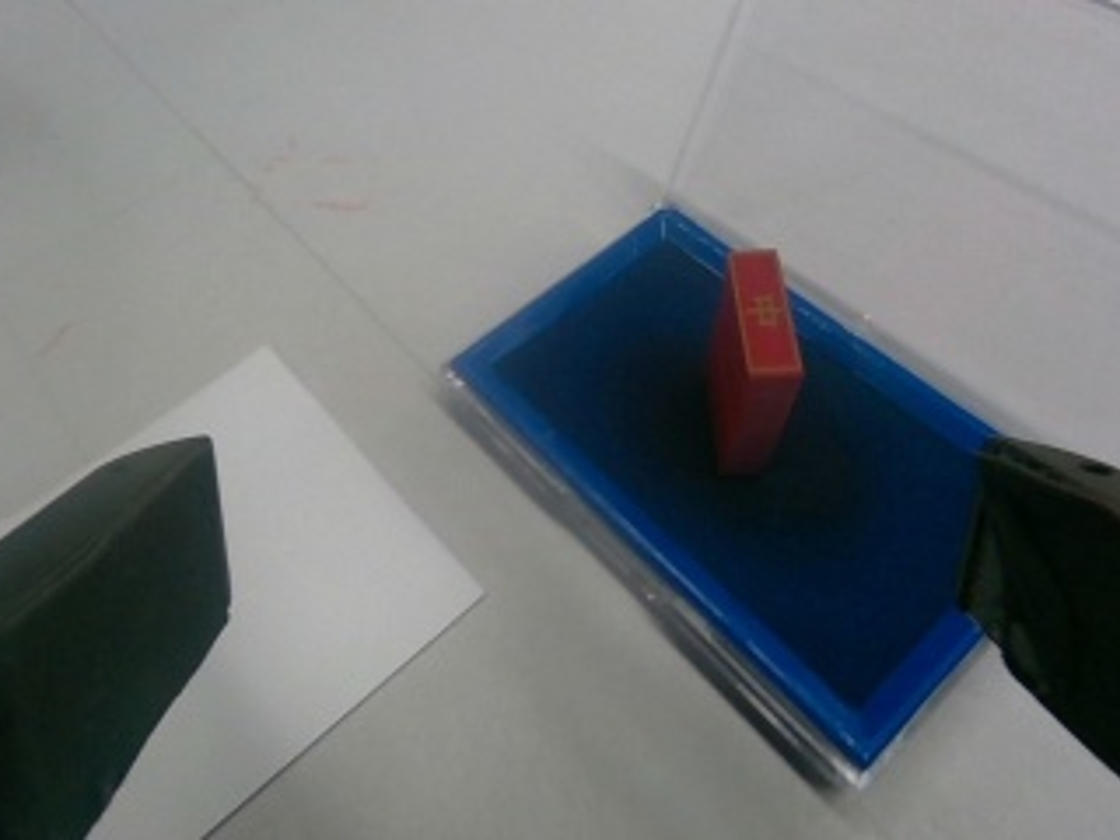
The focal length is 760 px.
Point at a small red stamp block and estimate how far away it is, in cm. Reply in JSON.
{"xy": [750, 358], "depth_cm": 14.6}
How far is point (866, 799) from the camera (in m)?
0.157
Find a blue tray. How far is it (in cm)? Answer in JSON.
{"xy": [603, 376], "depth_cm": 19.8}
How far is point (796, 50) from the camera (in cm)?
28.2
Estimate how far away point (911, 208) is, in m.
0.239
